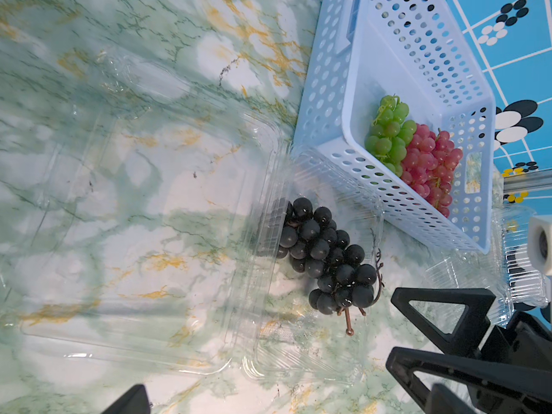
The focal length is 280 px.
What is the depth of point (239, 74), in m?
0.259
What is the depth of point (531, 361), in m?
0.172
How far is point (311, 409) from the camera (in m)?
0.298
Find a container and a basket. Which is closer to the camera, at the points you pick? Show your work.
Container: at (143, 275), depth: about 20.3 cm
Basket: at (388, 46), depth: about 41.7 cm
Comparison: 20.3 < 41.7
Closer to the camera: container
